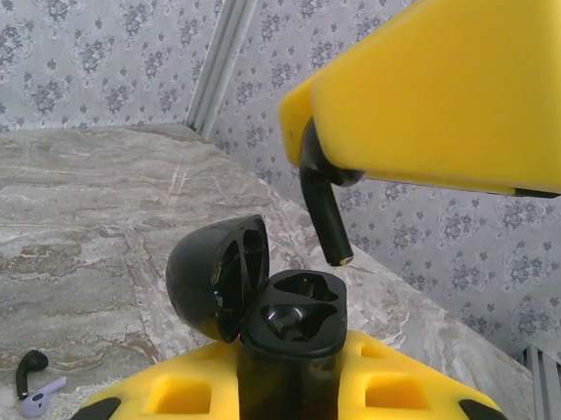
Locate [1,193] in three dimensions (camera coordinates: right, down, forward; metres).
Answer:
(-0.288, -0.017, 0.386)

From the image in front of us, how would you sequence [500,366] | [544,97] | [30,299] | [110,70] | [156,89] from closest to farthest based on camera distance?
[544,97]
[30,299]
[500,366]
[110,70]
[156,89]

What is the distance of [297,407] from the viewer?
0.217 feet

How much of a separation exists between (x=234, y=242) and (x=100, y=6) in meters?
0.587

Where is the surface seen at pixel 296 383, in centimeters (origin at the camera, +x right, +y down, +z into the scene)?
(0.3, 2.9, 6.4)

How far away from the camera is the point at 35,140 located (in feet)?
1.609

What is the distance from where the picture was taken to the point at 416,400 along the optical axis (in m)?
0.064

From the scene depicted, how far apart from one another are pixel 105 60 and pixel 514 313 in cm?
74.5

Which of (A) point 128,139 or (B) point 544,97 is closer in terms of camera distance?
(B) point 544,97

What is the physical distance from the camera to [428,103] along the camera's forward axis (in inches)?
1.98

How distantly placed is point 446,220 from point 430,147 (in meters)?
0.625

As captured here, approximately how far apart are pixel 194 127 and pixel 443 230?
0.530 metres

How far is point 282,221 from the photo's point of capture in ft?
1.936

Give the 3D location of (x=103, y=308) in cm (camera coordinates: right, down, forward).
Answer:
(-15.3, 8.5, 32.6)

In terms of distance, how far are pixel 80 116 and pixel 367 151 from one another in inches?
25.25

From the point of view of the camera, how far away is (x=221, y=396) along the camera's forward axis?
61mm

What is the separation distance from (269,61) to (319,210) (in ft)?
2.311

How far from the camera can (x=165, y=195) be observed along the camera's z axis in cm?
51.2

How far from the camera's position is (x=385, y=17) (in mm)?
604

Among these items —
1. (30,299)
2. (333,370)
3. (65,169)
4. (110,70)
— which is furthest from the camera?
(110,70)

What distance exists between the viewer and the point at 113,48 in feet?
1.890

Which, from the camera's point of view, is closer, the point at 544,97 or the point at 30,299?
the point at 544,97

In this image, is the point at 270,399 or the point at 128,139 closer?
the point at 270,399
